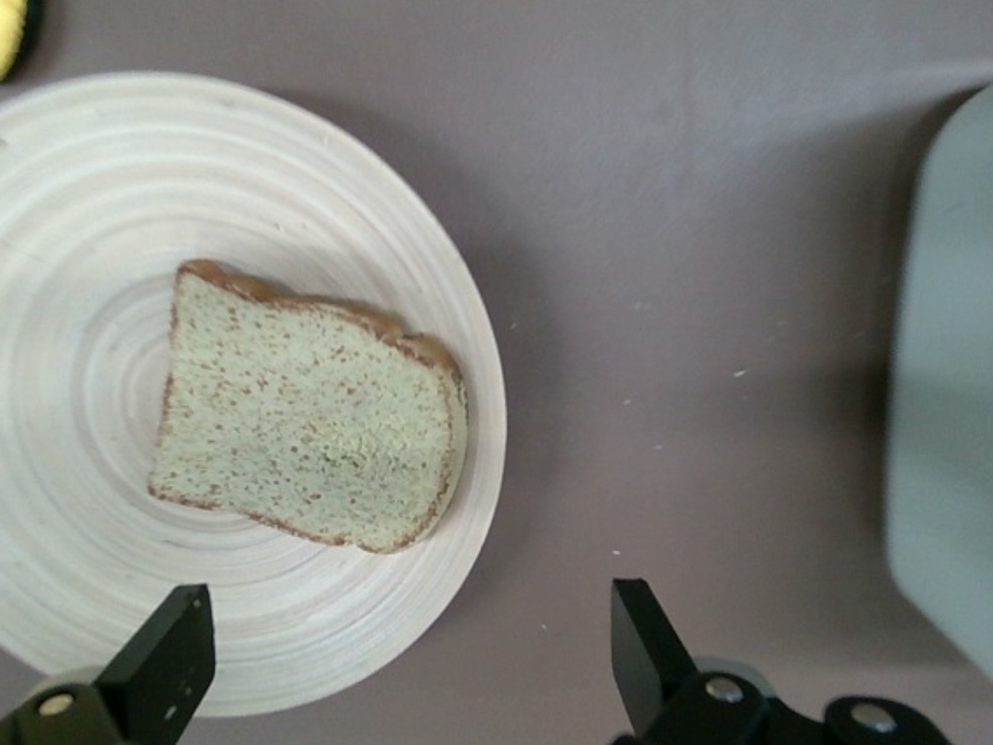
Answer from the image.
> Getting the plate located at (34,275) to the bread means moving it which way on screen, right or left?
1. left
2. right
2.
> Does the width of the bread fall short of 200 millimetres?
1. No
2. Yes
2.
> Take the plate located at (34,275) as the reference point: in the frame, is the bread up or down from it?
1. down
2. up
1.
